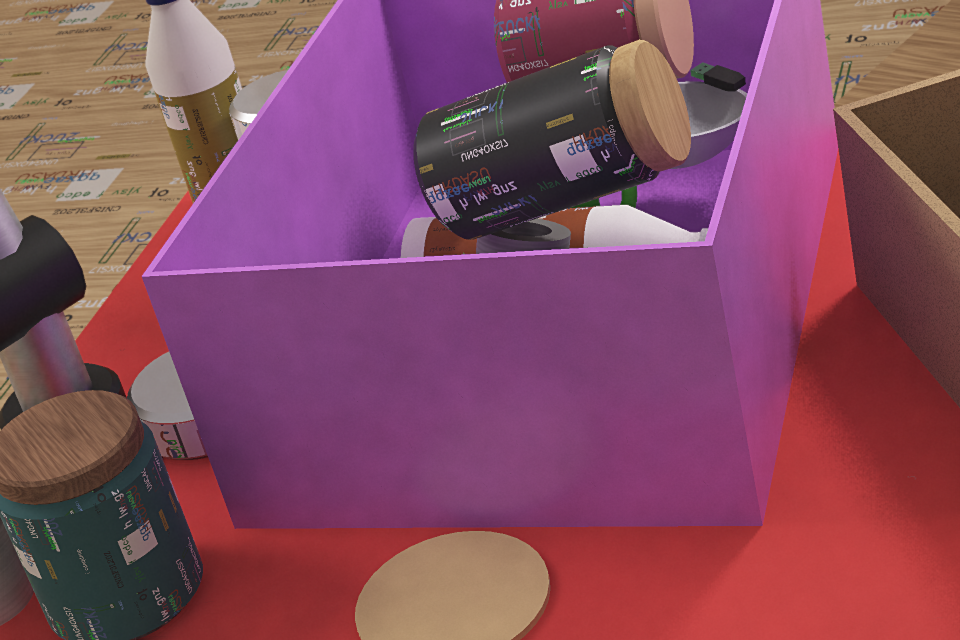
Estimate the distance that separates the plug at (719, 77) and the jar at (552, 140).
About 24.8 centimeters.
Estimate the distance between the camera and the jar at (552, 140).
About 100.6 centimeters.
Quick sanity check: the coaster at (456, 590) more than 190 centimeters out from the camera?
Nope.
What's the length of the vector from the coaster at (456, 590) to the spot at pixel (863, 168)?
About 32.7 centimeters.
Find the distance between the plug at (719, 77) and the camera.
About 121.7 centimeters.
